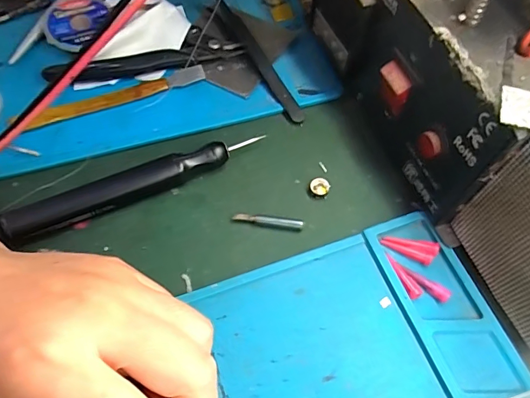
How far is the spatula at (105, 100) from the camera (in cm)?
26.3
